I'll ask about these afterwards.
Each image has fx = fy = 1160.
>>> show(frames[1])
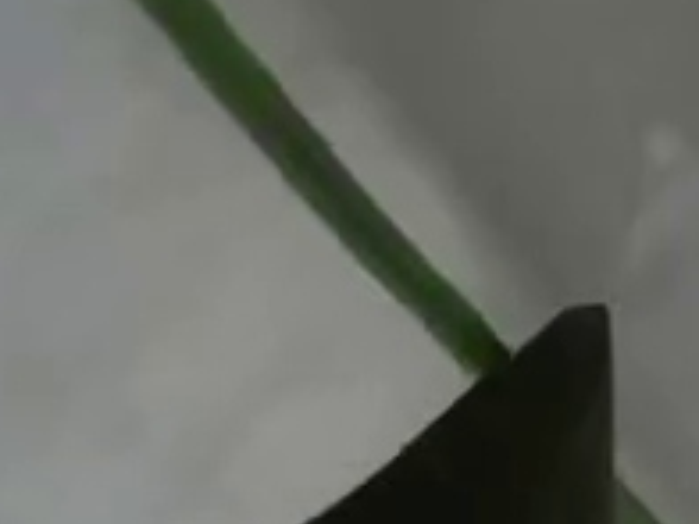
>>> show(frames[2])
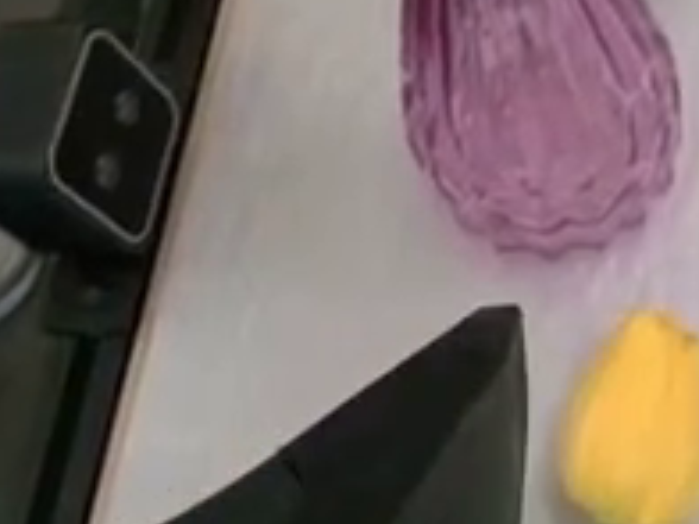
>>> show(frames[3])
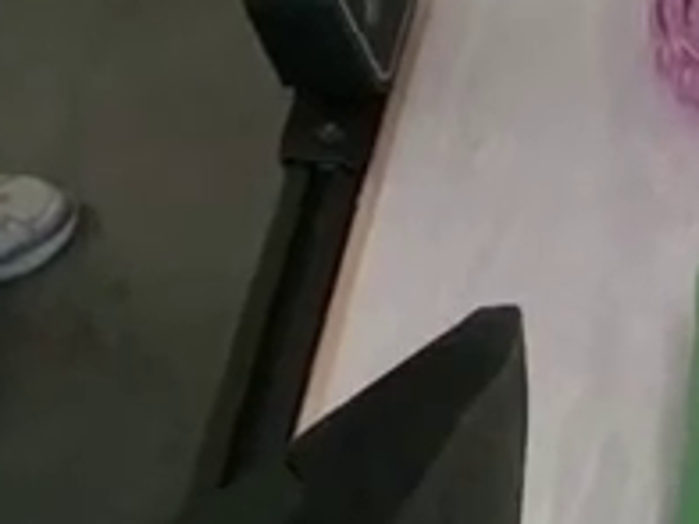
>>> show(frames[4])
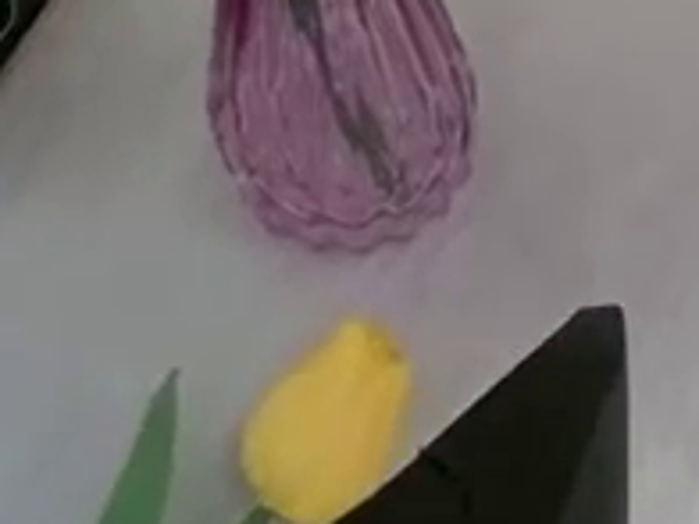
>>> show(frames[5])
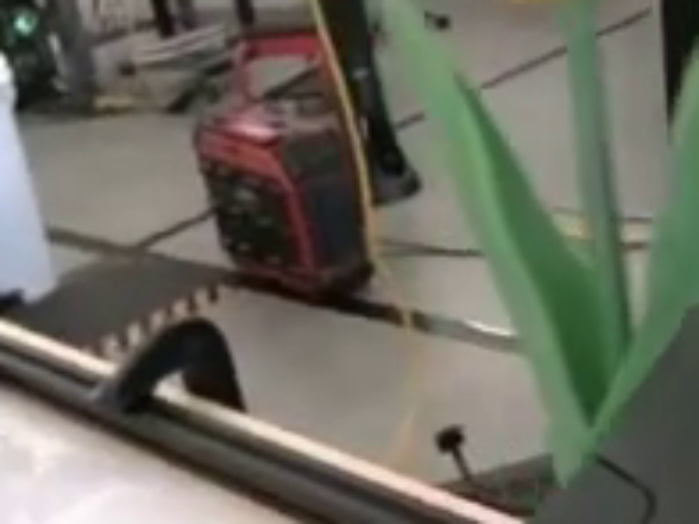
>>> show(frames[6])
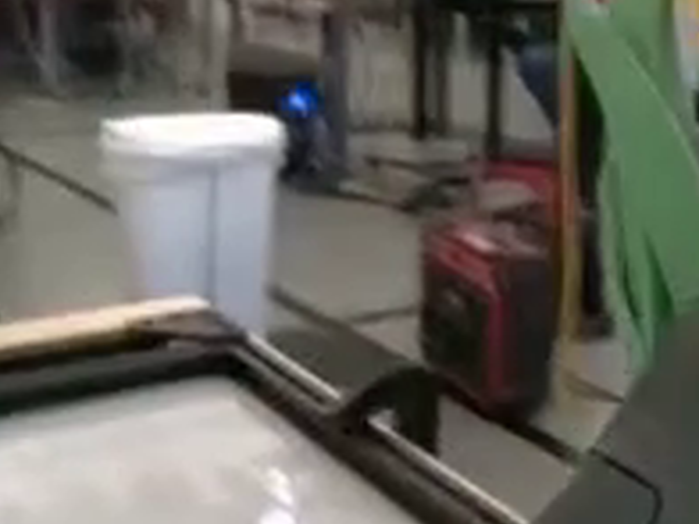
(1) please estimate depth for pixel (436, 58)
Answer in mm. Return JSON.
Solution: {"estimate_mm": 5459}
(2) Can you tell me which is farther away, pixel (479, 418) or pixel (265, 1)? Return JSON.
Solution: {"estimate": "pixel (265, 1)"}
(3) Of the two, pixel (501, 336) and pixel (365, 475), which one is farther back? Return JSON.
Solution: {"estimate": "pixel (501, 336)"}
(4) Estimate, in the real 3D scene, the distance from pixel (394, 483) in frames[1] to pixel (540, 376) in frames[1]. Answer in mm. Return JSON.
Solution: {"estimate_mm": 19}
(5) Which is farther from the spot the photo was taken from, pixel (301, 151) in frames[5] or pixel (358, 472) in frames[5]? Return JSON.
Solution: {"estimate": "pixel (301, 151) in frames[5]"}
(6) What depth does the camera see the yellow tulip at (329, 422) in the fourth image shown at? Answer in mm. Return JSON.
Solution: {"estimate_mm": 277}
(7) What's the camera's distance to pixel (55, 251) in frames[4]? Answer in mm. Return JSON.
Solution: {"estimate_mm": 338}
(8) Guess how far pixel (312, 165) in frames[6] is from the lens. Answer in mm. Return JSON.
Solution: {"estimate_mm": 5765}
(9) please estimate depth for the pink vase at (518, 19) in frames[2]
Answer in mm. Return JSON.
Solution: {"estimate_mm": 232}
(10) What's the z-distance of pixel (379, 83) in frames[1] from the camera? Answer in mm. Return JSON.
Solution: {"estimate_mm": 127}
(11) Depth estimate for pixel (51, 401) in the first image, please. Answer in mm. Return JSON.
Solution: {"estimate_mm": 158}
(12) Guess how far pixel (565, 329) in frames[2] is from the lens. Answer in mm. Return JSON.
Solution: {"estimate_mm": 291}
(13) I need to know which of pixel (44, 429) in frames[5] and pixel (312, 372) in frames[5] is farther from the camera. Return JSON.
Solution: {"estimate": "pixel (312, 372) in frames[5]"}
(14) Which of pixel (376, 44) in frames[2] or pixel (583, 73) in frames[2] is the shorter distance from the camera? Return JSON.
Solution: {"estimate": "pixel (583, 73) in frames[2]"}
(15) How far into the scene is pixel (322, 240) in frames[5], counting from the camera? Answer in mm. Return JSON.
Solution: {"estimate_mm": 3326}
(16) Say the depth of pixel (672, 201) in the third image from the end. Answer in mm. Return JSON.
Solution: {"estimate_mm": 324}
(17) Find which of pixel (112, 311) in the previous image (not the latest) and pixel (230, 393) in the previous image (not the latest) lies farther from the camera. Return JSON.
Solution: {"estimate": "pixel (112, 311) in the previous image (not the latest)"}
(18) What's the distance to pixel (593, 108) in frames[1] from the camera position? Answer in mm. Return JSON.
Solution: {"estimate_mm": 122}
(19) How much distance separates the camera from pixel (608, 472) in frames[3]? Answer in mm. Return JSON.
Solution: {"estimate_mm": 274}
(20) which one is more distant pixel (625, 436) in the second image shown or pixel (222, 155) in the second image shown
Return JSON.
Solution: {"estimate": "pixel (222, 155) in the second image shown"}
